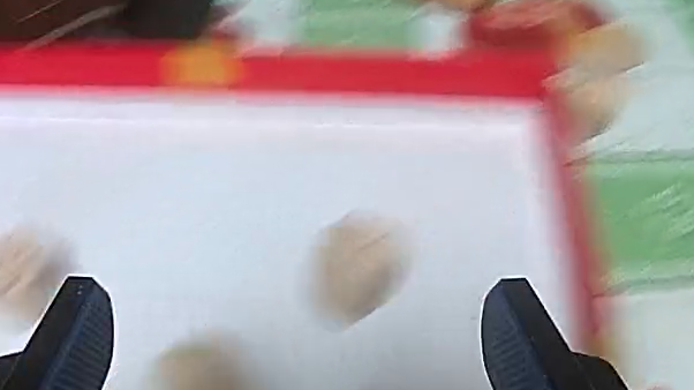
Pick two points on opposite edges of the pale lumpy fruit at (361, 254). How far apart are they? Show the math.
Actual size ≈ 3.5 cm
Edges: (350, 323), (368, 216)
Size in the image = sqrt((368 - 350)^2 + (323 - 216)^2) = 109 px
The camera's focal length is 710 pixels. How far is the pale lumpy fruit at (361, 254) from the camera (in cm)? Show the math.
Depth = focal length * actual size / size in the image = 710 * 3.5 / 109 = 22.8 cm
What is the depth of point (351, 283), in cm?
20.9
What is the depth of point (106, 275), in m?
0.23
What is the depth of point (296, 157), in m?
0.27
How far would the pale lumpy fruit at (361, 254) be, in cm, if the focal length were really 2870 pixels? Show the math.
Depth = focal length * actual size / size in the image = 2870 * 3.5 / 109 = 92.2 cm
